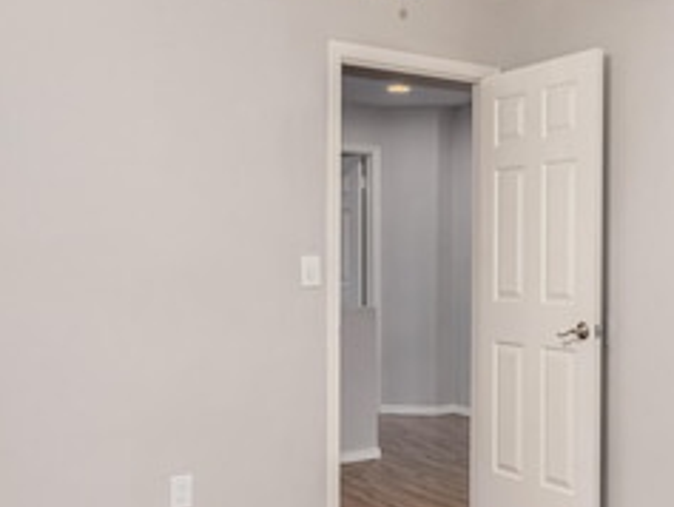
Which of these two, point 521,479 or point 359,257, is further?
point 359,257

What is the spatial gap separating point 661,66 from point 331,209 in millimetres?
1431

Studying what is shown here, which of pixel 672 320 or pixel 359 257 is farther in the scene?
pixel 359 257

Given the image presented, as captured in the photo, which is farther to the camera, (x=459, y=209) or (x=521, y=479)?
(x=459, y=209)

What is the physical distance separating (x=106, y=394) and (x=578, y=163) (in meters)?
1.96

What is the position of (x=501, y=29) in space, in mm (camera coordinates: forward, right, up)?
(4169, 777, 1045)

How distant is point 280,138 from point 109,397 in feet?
3.78

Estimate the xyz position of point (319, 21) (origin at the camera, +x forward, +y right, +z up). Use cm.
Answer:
(375, -5, 94)

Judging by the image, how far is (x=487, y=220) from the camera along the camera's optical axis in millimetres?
4066

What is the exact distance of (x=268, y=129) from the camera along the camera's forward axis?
3652 mm

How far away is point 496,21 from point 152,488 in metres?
2.49

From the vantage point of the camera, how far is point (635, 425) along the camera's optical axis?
3449 millimetres

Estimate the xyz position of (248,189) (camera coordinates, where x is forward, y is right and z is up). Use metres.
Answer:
(3.62, -0.32, 0.25)

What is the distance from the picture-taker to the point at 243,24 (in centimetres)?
360

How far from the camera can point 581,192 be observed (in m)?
3.54

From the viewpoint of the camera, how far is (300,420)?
3.72 m

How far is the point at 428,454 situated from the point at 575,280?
2.38 meters

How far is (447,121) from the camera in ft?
22.9

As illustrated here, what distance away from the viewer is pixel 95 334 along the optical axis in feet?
11.0

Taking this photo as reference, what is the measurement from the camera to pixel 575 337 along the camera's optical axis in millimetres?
3540

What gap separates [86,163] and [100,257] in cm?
33
